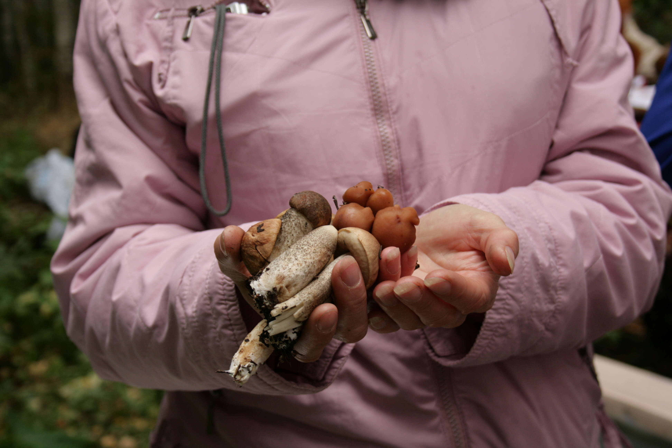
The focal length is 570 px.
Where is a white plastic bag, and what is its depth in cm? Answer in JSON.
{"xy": [52, 187], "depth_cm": 157.6}
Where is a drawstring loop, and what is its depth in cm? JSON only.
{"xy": [218, 112], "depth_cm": 48.0}
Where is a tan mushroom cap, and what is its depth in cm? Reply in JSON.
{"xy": [361, 251], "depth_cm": 37.6}
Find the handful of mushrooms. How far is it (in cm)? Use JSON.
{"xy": [310, 262], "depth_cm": 38.3}
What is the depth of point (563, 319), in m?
0.45
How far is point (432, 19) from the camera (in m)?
0.50
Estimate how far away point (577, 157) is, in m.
0.52
